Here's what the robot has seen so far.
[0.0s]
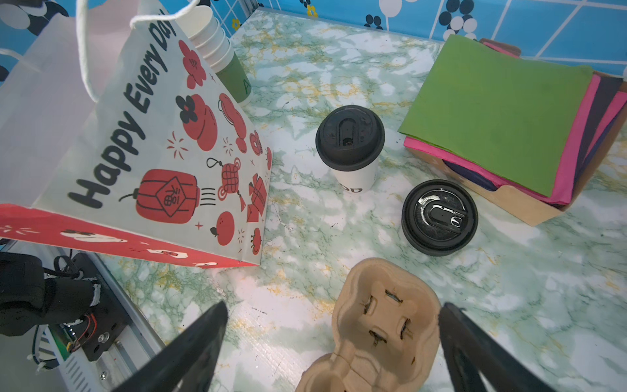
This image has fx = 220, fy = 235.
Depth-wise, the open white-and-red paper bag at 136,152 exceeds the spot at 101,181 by 2.3 centimetres.
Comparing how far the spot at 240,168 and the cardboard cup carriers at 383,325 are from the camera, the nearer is the cardboard cup carriers at 383,325.
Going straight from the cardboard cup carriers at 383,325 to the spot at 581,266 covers 25.3 centimetres.
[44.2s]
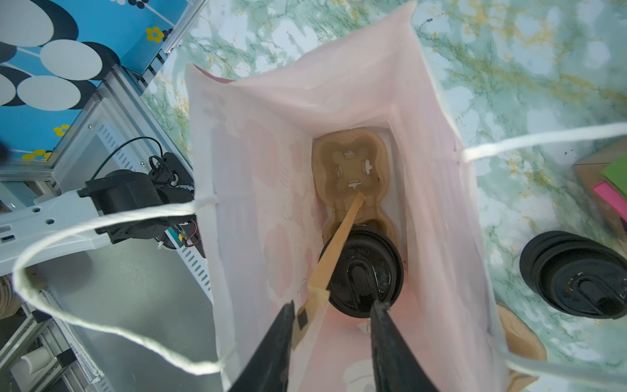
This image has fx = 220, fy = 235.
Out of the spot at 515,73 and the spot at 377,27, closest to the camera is the spot at 377,27.
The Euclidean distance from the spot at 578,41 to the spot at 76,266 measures 98.2 centimetres.
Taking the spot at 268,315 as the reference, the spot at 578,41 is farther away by 13.1 centimetres.
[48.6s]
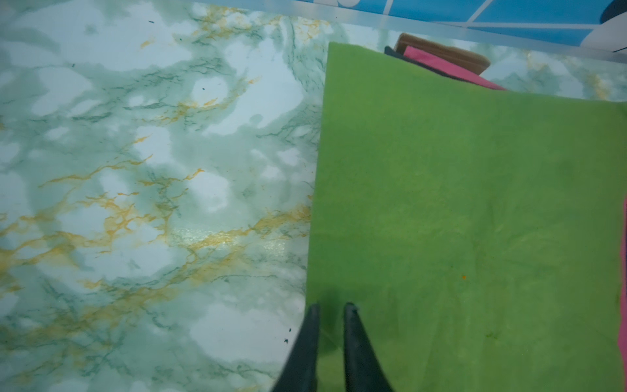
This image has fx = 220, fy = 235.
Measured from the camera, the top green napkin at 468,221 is 11.9 centimetres away.
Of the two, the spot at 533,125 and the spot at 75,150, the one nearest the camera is the spot at 533,125.
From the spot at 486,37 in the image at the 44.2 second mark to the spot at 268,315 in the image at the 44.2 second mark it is 41.9 centimetres.
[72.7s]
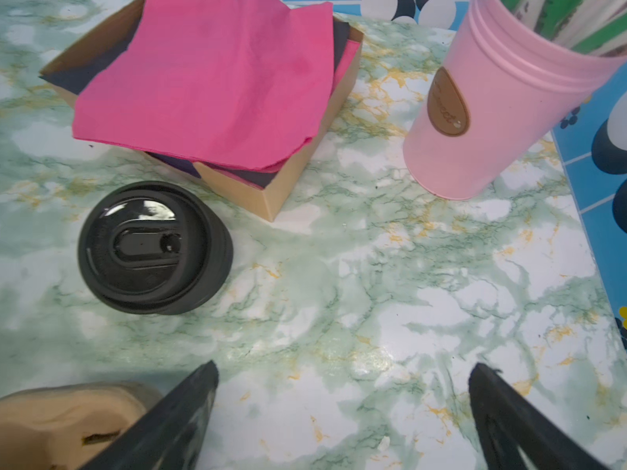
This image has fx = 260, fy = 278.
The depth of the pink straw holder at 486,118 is 17.9 centimetres.
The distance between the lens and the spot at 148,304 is 19.6 centimetres.
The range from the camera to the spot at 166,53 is 24.7 centimetres.
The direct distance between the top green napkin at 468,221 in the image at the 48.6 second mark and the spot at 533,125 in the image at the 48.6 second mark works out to 7.0 centimetres.
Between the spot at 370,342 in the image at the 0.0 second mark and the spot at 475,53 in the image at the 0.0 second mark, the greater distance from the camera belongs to the spot at 475,53 in the image at the 0.0 second mark.
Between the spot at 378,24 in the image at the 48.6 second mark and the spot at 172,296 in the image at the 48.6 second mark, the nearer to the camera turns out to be the spot at 172,296 in the image at the 48.6 second mark.
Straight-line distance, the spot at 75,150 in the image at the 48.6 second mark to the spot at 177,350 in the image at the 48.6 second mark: 15.8 centimetres.
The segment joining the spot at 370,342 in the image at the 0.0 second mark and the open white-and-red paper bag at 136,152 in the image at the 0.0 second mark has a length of 27.8 centimetres.
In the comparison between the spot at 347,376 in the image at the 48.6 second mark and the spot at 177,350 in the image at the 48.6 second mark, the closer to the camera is the spot at 347,376 in the image at the 48.6 second mark.
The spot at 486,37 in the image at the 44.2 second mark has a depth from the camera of 31.0 centimetres.
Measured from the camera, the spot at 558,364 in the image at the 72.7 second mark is 21.7 centimetres away.
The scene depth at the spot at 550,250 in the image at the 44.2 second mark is 27.0 centimetres.
